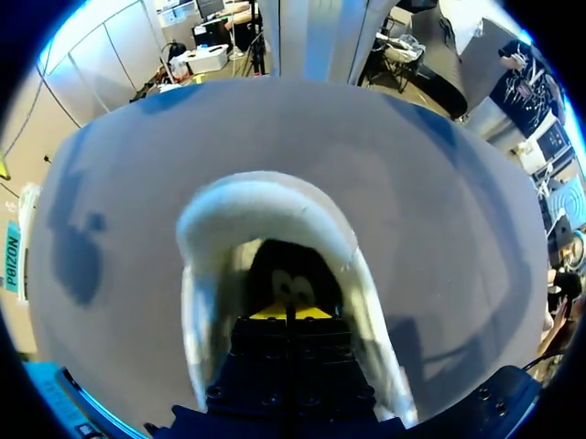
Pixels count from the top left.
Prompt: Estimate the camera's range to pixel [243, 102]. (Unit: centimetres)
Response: 21.4 cm

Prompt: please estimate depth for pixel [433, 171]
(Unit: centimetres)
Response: 19.0 cm

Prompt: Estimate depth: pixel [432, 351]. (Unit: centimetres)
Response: 12.7 cm

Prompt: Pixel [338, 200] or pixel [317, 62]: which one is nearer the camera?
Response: pixel [338, 200]

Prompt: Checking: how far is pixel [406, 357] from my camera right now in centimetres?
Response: 12.8 cm

